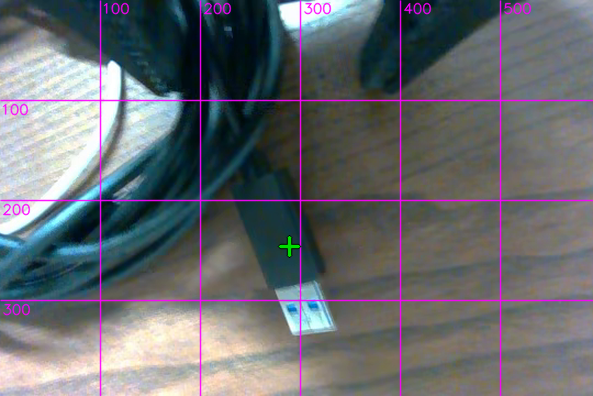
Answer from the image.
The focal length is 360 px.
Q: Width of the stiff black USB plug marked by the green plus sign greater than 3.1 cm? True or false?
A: False.
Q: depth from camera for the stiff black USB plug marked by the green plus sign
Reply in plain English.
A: 9 cm.
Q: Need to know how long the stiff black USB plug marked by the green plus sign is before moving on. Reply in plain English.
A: It measures roughly 5 cm.
